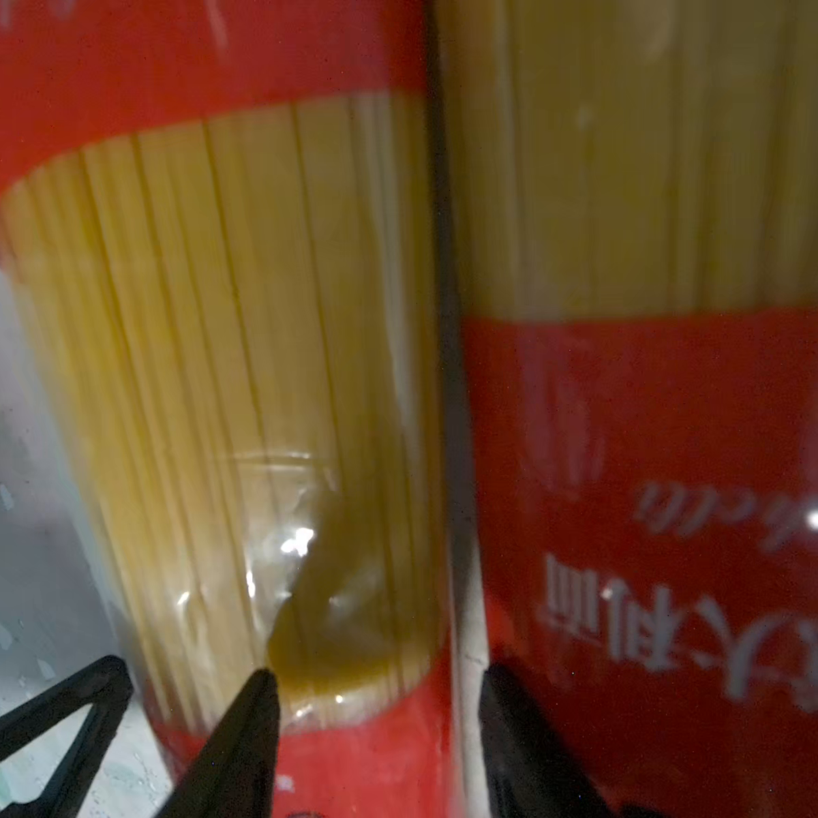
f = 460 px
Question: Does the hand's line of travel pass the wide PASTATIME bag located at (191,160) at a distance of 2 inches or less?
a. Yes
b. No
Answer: b. No

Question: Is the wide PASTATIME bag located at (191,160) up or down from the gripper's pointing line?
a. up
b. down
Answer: a. up

